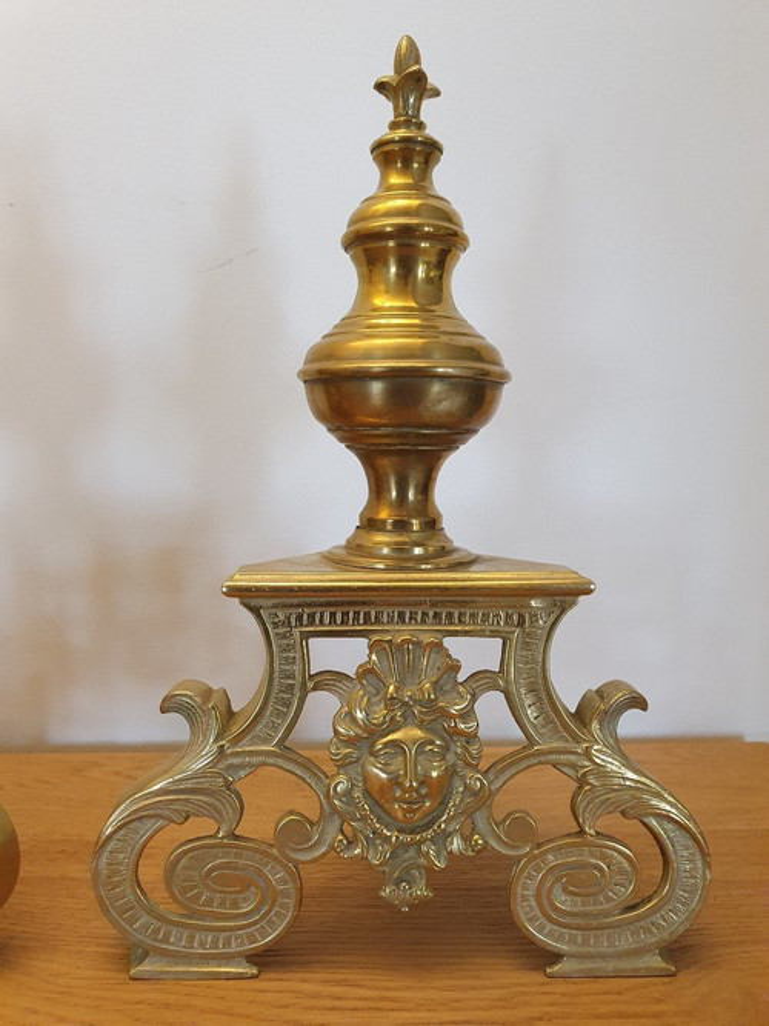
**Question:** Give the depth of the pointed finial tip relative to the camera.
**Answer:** 47.1 centimetres.

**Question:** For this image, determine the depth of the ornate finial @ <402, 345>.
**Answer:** 45.0 centimetres.

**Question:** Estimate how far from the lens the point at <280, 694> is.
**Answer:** 46.3 centimetres.

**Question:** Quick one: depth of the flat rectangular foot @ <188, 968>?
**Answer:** 46.1 centimetres.

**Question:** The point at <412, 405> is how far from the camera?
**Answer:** 45.5 centimetres.

